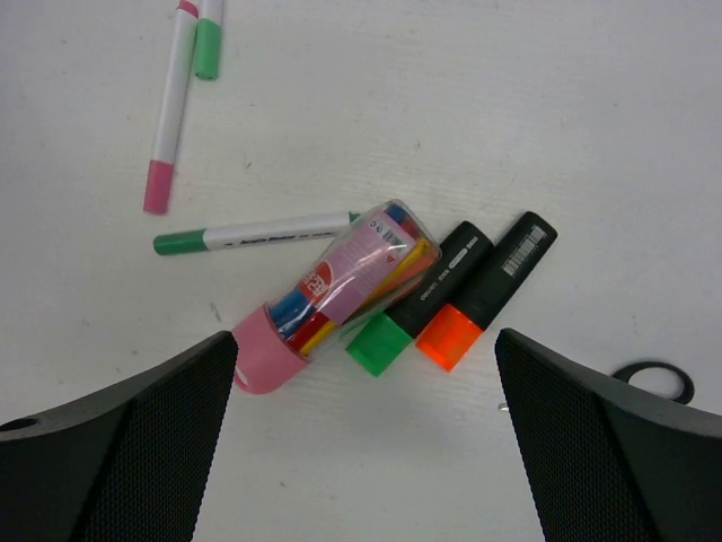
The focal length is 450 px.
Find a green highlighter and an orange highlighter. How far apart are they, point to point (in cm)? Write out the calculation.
Green highlighter: at (392, 330), depth ≈ 25.5 cm
Orange highlighter: at (480, 299), depth ≈ 25.5 cm
Offset across the image ≈ 5.3 cm
Depth offset = 25.5 − 25.5 = 0.0 cm
Distance = √(offset across the image² + depth offset²) = √(5.3² + 0.0²) = 5.3 cm
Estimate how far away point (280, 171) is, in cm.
26.4
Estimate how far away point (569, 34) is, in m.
0.261
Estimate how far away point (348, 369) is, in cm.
27.2
